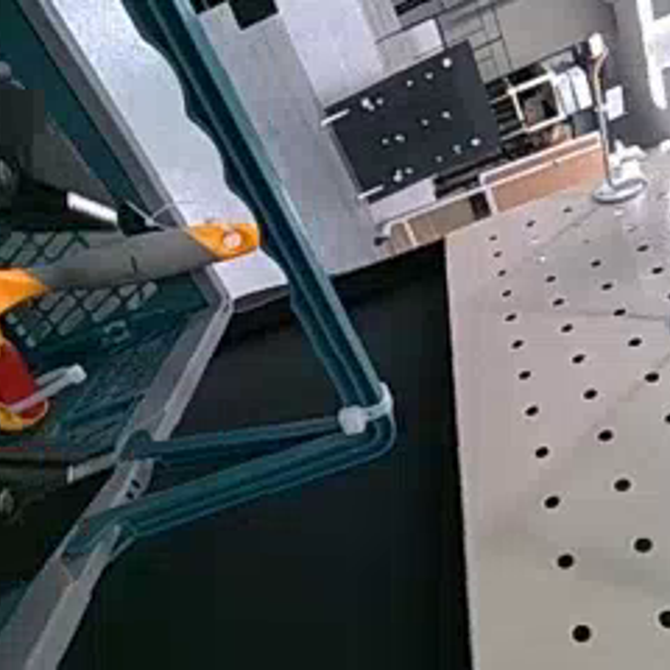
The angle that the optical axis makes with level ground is 28°.
